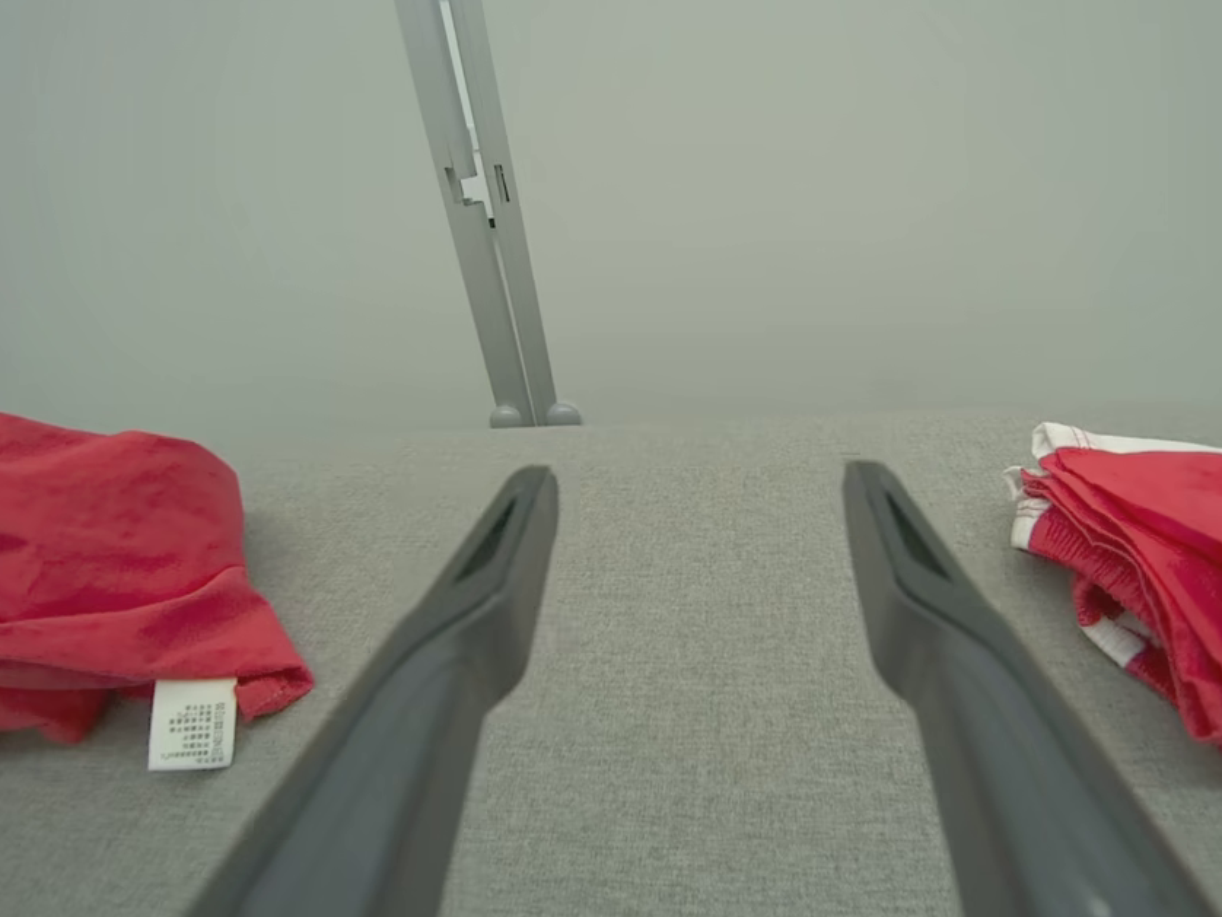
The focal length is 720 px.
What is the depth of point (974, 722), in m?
0.070
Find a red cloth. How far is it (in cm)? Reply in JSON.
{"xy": [41, 586], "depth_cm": 25.9}
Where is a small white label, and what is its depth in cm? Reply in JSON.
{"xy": [190, 720], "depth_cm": 25.2}
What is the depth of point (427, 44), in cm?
66.3
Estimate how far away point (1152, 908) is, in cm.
5.3
